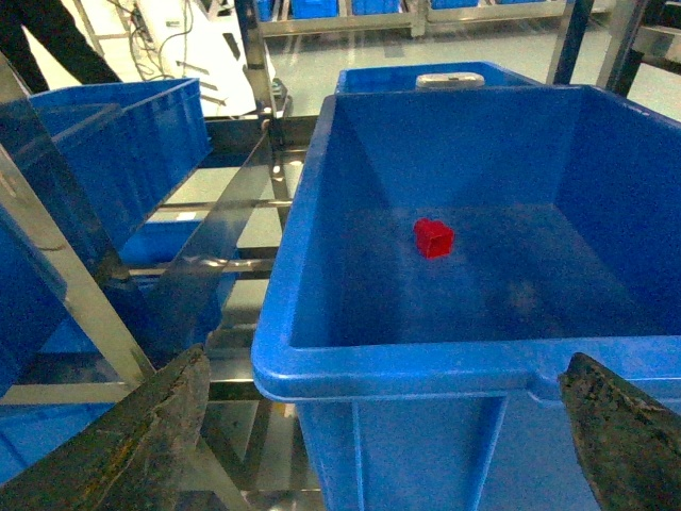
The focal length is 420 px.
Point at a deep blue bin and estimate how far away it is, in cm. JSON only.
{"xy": [395, 363], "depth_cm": 16.5}
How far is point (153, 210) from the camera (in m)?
0.704
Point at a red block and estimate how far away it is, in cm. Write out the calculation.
Pixel: (432, 238)
Edges: (434, 219), (434, 259)
Size in the image = 259 - 219 = 40 px
Physical size: about 5.1 cm
Depth = focal length * physical size / size in the image = 420 * 5.1 / 40 = 53.5 cm
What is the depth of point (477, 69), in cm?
89.0
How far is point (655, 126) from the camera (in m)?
0.422
